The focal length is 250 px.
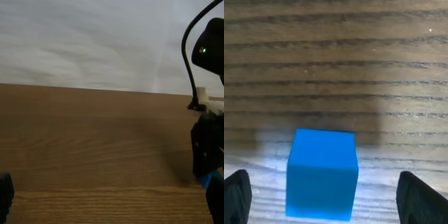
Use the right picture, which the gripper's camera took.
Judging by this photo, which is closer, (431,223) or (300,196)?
(431,223)

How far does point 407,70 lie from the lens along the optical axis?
10.8cm

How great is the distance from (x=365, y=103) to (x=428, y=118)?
0.099 feet

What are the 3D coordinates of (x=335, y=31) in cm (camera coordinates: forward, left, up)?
(10.0, 0.0, 3.3)

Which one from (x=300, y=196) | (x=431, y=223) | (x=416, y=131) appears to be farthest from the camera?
(x=416, y=131)

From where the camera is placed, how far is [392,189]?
128mm

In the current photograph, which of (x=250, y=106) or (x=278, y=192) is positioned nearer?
(x=278, y=192)

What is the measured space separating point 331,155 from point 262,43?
5.4 cm

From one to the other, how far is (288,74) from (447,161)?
0.087 metres

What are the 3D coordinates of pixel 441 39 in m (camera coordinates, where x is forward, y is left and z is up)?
(0.104, -0.044, 0.030)

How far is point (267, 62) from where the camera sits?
0.103m

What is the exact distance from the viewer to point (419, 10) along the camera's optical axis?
0.099m

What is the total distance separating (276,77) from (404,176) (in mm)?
65

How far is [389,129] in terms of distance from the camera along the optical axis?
0.117m

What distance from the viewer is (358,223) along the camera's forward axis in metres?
0.135

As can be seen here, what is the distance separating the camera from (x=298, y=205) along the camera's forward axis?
0.094 metres

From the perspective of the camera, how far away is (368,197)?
0.257 feet

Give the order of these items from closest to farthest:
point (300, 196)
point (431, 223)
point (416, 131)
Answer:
point (431, 223) → point (300, 196) → point (416, 131)

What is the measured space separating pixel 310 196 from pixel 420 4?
8.7 cm

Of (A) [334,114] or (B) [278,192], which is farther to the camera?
(A) [334,114]

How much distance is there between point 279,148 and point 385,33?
71 millimetres

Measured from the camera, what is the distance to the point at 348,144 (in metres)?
0.105

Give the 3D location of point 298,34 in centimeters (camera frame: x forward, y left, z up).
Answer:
(10.0, 1.6, 3.2)
